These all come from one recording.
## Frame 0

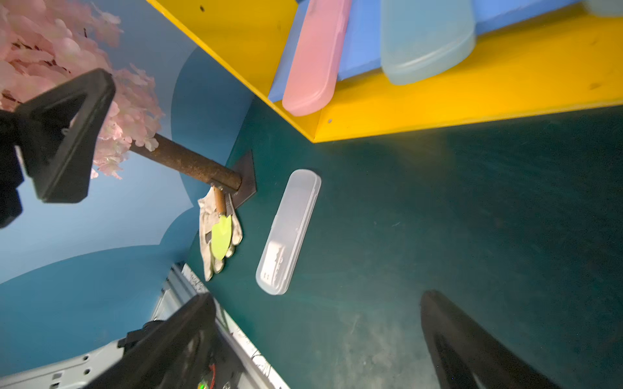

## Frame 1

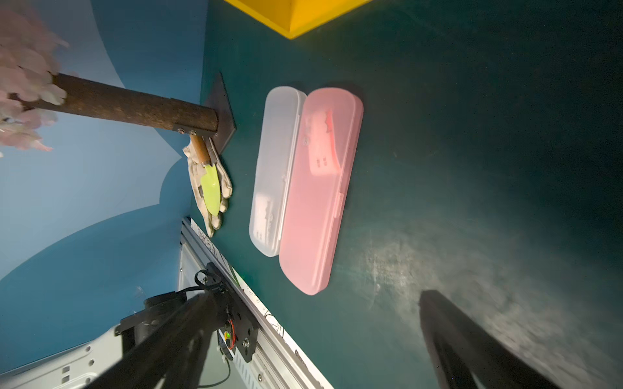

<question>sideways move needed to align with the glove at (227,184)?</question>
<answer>That's 0.167 m to the left.</answer>
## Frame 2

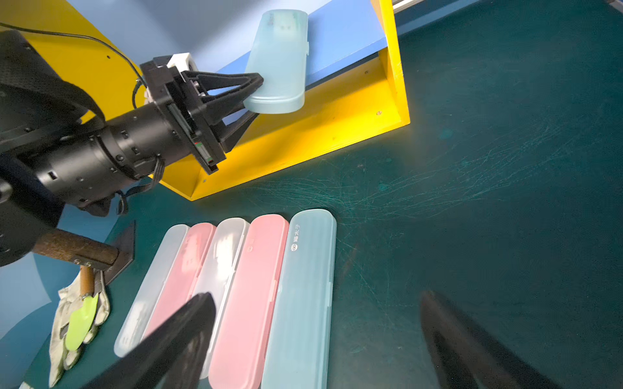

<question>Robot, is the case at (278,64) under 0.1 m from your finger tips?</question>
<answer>No.</answer>
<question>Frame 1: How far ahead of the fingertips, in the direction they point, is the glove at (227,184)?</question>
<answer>0.313 m forward.</answer>
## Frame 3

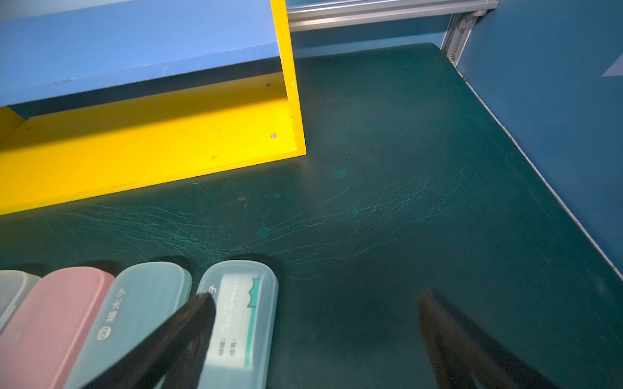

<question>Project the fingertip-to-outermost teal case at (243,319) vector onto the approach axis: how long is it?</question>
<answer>Looks like 0.060 m.</answer>
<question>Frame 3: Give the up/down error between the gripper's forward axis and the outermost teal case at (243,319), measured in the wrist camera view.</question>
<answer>0.101 m down in the wrist view.</answer>
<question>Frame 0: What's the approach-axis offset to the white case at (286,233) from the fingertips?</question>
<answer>0.266 m along the approach axis.</answer>
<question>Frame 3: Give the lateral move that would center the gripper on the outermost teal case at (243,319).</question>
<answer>Roughly 0.062 m to the left.</answer>
